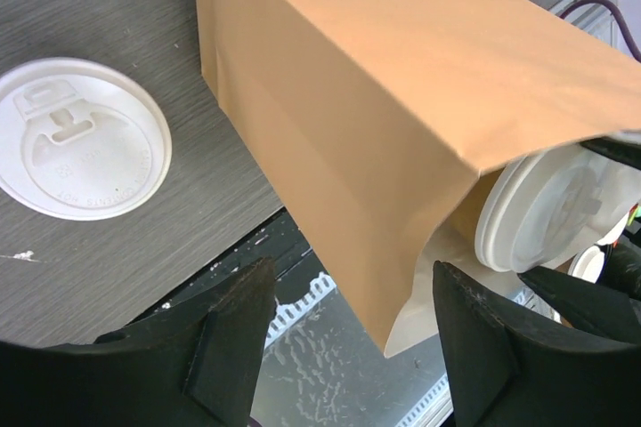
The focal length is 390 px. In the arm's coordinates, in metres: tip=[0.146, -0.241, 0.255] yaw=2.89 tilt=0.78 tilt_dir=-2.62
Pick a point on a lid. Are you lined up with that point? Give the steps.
Lid: pixel (77, 149)
Going straight down, the gripper lands at: (195, 157)
Error right in the image: about -0.081 m
Error up in the image: about 0.032 m
Image right, in the arm's axes = (cos(yaw), sin(yaw)) = (cos(2.89), sin(2.89)) = (-0.969, 0.249)
Image up, in the arm's axes = (-sin(yaw), cos(yaw)) = (-0.249, -0.969)
Move = error right * image right + error up * image up = -0.081 * (-0.969, 0.249) + 0.032 * (-0.249, -0.969) = (0.071, -0.051) m
Target = tip + move = (0.146, -0.241) + (0.071, -0.051) = (0.217, -0.292) m
Distance to move = sqrt(0.071^2 + (-0.051)^2) = 0.087 m
Lined up (within 0.02 m)? 0.087 >= 0.02, so no
